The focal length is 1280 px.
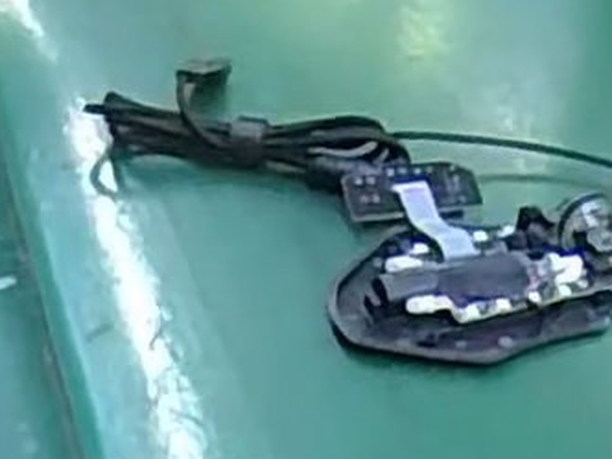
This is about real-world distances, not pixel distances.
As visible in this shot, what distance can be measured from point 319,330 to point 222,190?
10.1 centimetres

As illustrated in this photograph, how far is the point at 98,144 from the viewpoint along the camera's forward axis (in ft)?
1.693

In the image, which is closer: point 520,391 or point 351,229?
point 520,391

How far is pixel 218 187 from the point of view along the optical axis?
50.6 cm

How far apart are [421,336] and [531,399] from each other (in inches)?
1.65

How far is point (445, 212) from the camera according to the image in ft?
1.569

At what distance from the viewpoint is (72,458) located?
375mm

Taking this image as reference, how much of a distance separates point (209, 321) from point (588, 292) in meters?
0.131

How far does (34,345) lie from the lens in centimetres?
41.7

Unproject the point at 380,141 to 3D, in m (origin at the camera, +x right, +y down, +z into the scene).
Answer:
(0.029, -0.035, 0.500)

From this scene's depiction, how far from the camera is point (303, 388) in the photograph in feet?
1.347

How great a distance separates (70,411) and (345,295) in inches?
3.83

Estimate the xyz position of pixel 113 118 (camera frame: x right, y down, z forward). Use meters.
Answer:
(-0.075, -0.044, 0.516)

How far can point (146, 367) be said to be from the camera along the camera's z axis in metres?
0.418

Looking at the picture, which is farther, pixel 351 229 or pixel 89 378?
pixel 351 229

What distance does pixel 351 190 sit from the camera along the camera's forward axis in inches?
18.90

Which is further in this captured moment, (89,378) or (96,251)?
(96,251)

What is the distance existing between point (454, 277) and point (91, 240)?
0.446ft

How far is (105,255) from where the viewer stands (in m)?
0.473

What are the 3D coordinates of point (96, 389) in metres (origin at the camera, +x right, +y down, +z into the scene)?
(-0.064, 0.049, 0.409)

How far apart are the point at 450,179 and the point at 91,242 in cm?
13.7
